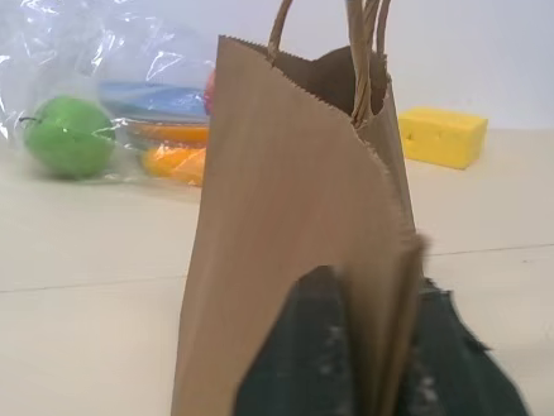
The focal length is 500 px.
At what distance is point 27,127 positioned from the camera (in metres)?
0.497

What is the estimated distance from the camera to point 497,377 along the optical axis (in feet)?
0.193

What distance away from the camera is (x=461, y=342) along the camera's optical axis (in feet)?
0.204

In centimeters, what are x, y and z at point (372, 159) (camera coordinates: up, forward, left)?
(0.8, 7.9, -1.5)

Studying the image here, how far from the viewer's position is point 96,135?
0.480 metres

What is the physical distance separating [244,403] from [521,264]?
14.98 inches

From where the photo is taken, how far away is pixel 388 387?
0.203 feet

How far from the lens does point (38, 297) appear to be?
0.323 metres

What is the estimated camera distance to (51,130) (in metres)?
0.476

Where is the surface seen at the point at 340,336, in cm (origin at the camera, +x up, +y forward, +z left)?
(-1.7, 6.4, -0.8)

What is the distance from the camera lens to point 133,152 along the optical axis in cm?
48.8

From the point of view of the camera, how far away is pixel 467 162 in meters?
0.601

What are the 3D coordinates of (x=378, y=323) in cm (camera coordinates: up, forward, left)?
(-1.6, 6.6, -1.4)
